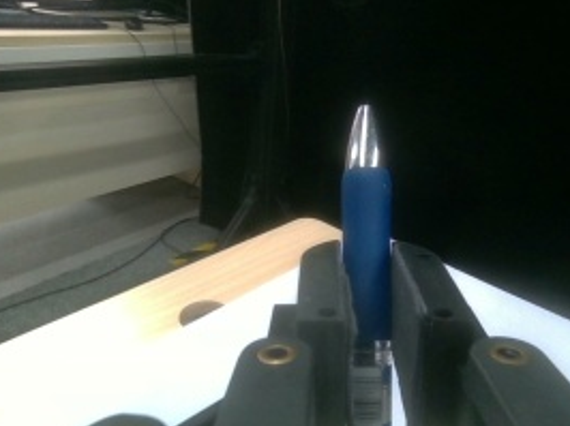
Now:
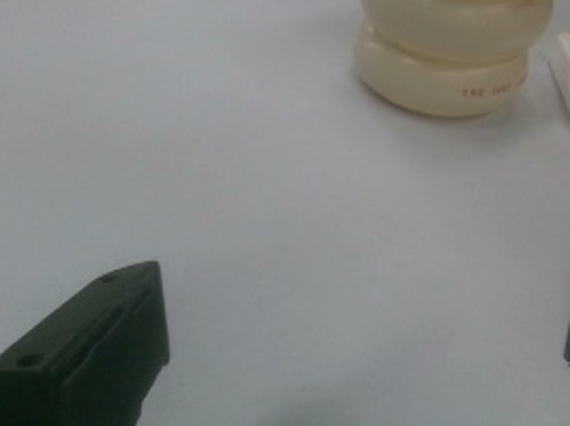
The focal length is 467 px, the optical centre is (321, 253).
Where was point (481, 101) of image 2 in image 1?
out of view
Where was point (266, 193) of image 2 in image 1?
out of view
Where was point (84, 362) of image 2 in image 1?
on the gripper
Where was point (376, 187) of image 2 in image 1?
out of view
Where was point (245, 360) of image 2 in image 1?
out of view
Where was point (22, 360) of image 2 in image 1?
on the gripper
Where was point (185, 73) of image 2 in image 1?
out of view
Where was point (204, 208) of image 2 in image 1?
out of view
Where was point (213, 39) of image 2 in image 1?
out of view
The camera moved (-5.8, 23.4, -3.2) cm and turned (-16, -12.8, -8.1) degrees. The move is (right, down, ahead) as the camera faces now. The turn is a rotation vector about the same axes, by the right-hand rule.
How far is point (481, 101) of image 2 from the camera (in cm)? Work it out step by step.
Same point in image 1: out of view, so can't triangulate
Depth by eye: about 24.9 cm
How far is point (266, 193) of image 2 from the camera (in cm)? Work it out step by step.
Same point in image 1: out of view, so can't triangulate
Depth by eye: about 21.2 cm
